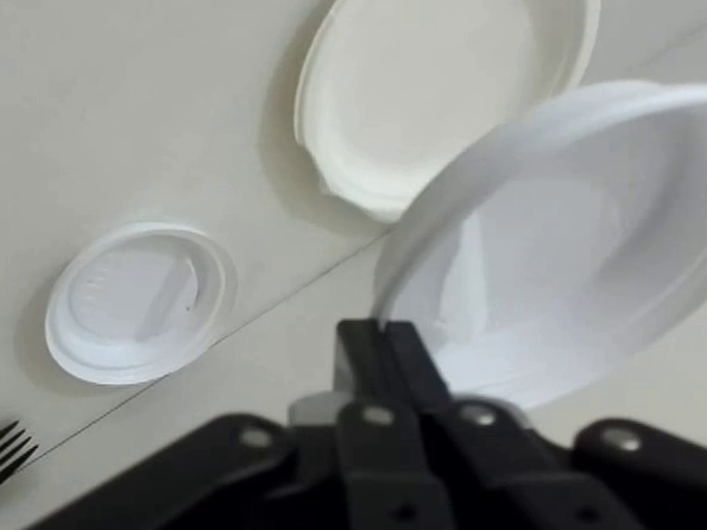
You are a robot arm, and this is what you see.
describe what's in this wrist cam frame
A dark gripper holds a white, round, shallow container or lid above a pale surface, with an off-white plate-like item, a small white lid and the tines of a black fork also in view.
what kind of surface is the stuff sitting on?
A plain, pale off-white surface with a thin dark seam running across it.
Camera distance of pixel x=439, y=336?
20 centimetres
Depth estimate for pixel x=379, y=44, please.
38 centimetres
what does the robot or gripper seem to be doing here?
It seems to be picking up or moving a white round dish-like item.
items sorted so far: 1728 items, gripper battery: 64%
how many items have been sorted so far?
1728 items
